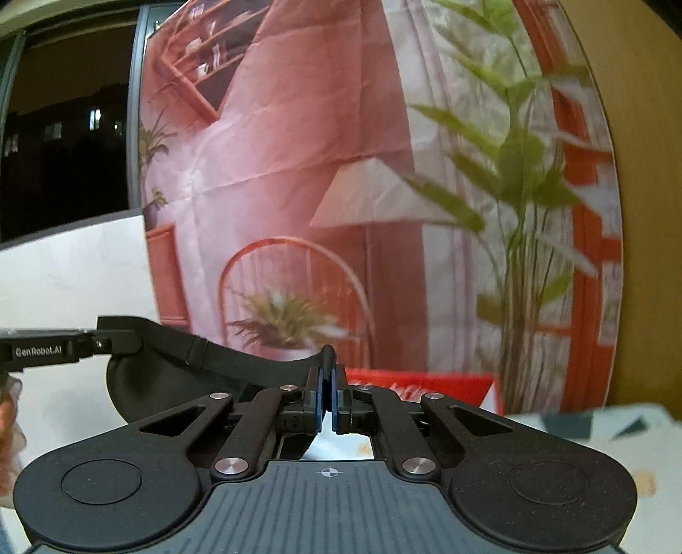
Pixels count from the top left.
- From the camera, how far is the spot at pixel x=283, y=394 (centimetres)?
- about 9.3 cm
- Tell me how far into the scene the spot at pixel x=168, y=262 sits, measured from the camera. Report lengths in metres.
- about 0.902 m
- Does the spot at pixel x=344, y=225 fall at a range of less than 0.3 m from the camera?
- no
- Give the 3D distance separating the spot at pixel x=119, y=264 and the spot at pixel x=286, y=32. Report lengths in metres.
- about 1.026 m
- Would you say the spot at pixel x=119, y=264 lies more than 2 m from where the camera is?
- no
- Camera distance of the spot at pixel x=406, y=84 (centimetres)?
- about 50.0 cm
